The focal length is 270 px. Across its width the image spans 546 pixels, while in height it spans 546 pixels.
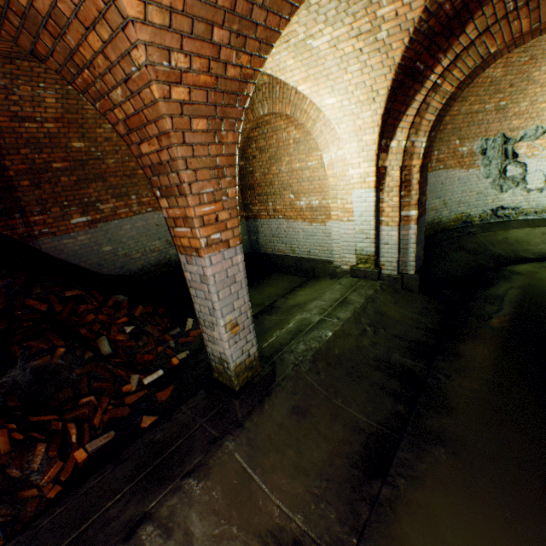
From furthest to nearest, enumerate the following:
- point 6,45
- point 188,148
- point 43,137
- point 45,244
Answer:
point 45,244 → point 43,137 → point 6,45 → point 188,148

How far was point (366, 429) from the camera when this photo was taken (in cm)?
301

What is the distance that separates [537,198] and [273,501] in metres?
9.64

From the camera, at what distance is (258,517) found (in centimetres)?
233

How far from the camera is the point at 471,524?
225 cm

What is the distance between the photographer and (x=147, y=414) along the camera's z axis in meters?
3.54

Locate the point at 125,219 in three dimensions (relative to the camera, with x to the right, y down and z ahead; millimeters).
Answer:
(-3544, -1284, 6574)

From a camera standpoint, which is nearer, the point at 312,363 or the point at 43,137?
the point at 312,363

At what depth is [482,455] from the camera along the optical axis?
2.73m

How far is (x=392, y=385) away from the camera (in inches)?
139

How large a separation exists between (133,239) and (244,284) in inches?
201

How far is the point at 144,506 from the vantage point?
227 cm

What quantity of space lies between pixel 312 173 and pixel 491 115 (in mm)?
4699

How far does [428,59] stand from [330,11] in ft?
5.75

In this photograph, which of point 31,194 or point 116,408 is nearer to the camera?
point 116,408

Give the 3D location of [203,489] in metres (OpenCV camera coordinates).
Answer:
(-0.61, 1.90, 2.40)

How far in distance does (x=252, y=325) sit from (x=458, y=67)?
15.8 ft

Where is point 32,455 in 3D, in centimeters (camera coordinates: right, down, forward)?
(-241, 183, 274)

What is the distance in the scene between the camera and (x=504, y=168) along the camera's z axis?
7.33 metres

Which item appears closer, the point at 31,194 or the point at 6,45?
the point at 6,45

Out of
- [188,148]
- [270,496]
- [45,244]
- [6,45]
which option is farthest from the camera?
[45,244]

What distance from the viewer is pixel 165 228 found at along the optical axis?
7.38 m

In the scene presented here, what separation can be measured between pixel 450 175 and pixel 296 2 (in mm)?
6793
